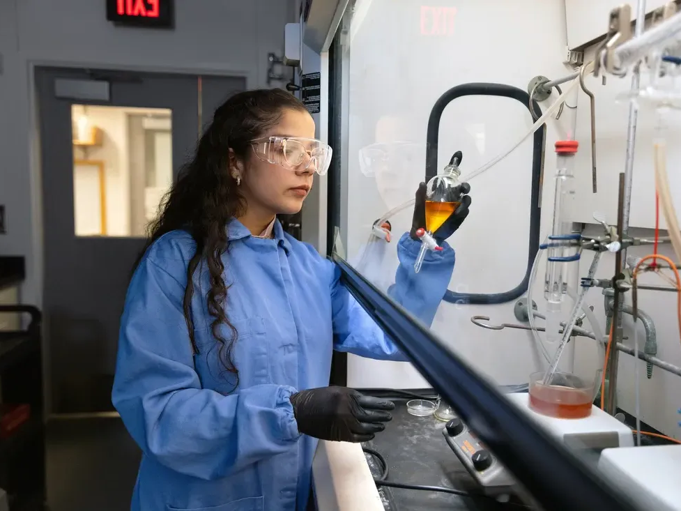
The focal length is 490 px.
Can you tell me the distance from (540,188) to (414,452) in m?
0.69

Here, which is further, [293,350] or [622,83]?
[293,350]

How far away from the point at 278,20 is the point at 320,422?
2491 mm

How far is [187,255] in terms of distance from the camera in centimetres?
97

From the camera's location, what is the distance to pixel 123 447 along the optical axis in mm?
2643

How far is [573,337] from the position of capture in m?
0.83

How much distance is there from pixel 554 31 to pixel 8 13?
2.69m

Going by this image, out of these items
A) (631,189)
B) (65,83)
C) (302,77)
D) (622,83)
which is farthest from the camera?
(65,83)

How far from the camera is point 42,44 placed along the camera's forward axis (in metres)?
2.54

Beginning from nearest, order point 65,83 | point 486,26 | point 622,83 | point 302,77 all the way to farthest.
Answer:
point 622,83, point 486,26, point 302,77, point 65,83

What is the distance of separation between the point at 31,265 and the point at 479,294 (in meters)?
2.43

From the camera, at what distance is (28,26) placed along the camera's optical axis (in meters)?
2.53

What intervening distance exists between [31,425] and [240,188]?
77.1 inches

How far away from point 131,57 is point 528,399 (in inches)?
108

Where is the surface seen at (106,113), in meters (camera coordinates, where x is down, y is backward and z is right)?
(-0.78, -2.71, -1.28)

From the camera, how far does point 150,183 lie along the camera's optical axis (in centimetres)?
281

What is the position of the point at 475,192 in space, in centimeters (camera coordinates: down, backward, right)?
(-17, -126, 35)

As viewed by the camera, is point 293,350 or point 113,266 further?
point 113,266

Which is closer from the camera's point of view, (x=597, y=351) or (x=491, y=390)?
(x=491, y=390)

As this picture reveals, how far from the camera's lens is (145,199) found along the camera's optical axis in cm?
282

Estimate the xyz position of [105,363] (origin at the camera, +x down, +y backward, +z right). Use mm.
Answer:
(608, -2781, -1319)

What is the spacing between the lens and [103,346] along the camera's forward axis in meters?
2.77

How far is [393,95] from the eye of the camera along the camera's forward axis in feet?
4.29
